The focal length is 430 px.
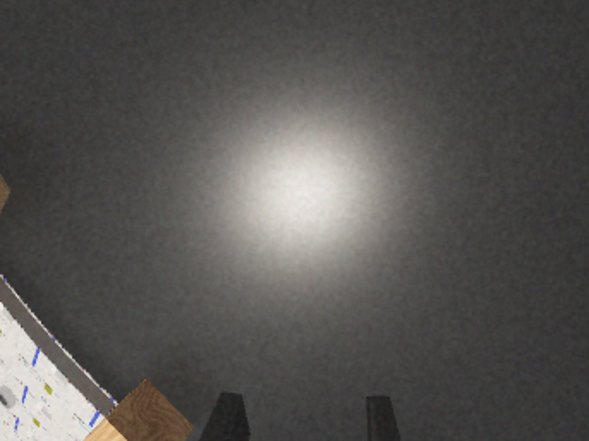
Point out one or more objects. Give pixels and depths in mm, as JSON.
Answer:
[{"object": "block", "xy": [139, 434], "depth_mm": 198}, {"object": "book", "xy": [31, 373], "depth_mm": 246}, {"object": "nut", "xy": [6, 397], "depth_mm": 259}]

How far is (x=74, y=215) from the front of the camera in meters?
0.214

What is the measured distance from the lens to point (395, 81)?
0.150 metres

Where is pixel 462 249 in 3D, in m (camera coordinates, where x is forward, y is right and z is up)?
(0.156, 0.065, -0.011)

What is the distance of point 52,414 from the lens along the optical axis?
0.253 meters

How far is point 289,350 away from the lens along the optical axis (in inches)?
7.56

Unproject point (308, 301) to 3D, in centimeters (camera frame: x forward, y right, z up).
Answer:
(18.3, 0.6, -3.5)

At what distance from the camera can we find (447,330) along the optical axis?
0.544 ft

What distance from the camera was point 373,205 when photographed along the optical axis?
0.537ft

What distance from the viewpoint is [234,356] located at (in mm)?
203

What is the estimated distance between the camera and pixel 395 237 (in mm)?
164
